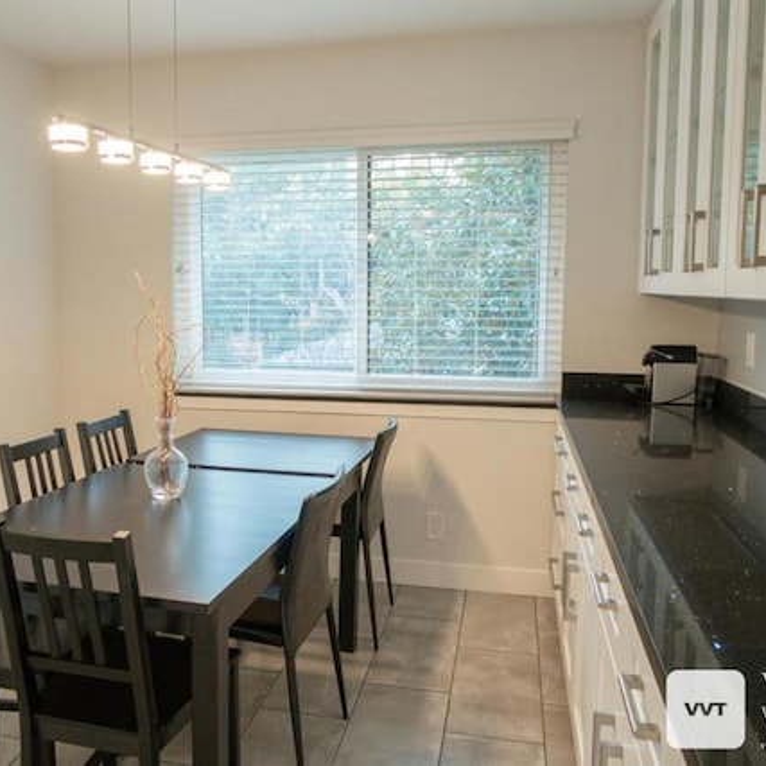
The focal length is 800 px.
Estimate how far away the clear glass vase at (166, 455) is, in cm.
248.0
